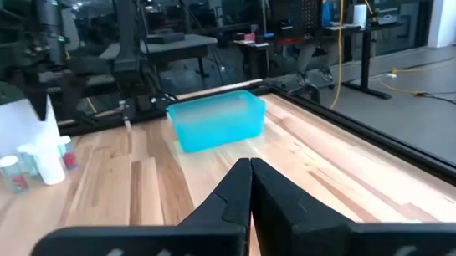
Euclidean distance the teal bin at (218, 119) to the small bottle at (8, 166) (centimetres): 35.3
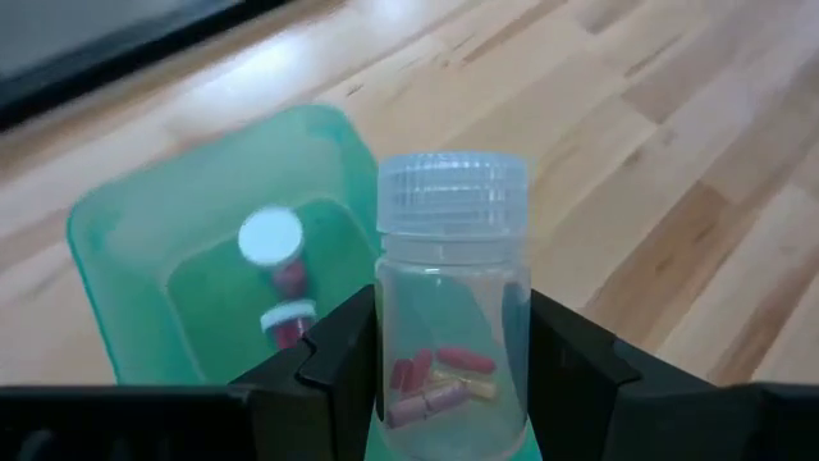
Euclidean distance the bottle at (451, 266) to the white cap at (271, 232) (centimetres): 12.8
